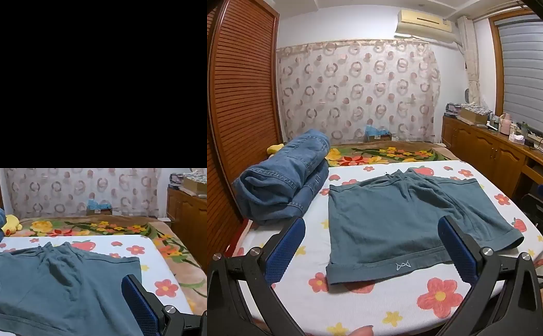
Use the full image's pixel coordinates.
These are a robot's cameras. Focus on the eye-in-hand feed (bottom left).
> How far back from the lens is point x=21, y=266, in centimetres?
36.1 centimetres
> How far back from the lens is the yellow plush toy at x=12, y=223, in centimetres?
113.7 centimetres
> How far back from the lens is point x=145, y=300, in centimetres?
9.4 centimetres
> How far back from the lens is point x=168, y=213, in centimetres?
205.3 centimetres
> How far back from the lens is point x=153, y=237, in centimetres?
115.9 centimetres
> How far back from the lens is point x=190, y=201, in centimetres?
150.8 centimetres
